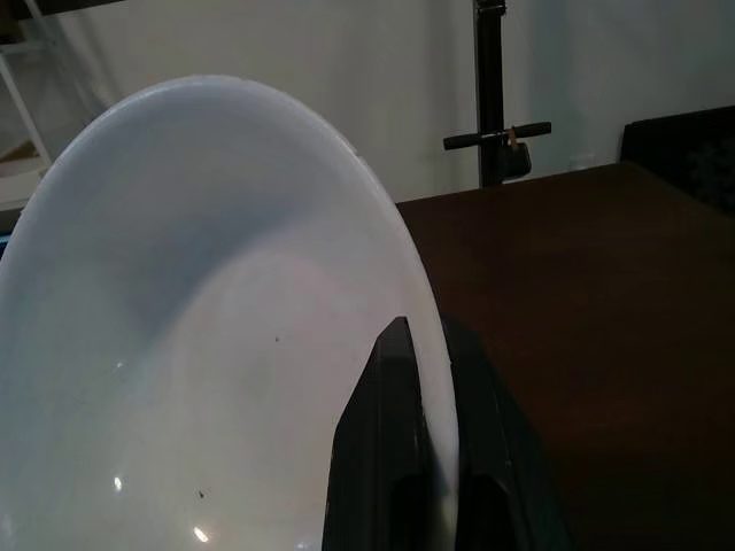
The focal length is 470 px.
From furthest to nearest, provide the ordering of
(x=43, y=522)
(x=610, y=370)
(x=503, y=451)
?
1. (x=610, y=370)
2. (x=43, y=522)
3. (x=503, y=451)

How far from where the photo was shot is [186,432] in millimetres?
140

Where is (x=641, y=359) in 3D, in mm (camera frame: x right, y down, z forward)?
(171, 57, 288)

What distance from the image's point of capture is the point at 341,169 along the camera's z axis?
81 mm

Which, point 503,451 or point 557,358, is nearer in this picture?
point 503,451

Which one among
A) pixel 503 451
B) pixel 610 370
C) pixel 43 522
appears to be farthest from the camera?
pixel 610 370

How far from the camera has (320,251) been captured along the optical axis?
4.55 inches

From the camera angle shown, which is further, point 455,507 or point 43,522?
point 43,522

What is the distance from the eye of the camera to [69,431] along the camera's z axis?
0.14 meters

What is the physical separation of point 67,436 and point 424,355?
126 millimetres

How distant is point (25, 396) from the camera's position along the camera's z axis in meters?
0.14

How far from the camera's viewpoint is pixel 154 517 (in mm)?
133

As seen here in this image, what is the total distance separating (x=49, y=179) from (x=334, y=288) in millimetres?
86

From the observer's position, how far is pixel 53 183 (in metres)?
0.13

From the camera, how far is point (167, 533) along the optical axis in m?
0.13

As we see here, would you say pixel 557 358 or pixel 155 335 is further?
pixel 557 358

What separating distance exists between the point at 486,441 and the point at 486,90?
99.2 centimetres

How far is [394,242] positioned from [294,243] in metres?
0.05

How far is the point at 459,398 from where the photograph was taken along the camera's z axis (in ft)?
0.23

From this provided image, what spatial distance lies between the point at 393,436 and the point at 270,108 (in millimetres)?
64

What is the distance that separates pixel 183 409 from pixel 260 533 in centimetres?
4.4

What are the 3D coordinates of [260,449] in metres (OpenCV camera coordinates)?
(-0.030, 0.050, 0.128)

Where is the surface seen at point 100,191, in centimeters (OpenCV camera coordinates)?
(-7.5, -2.2, 13.1)
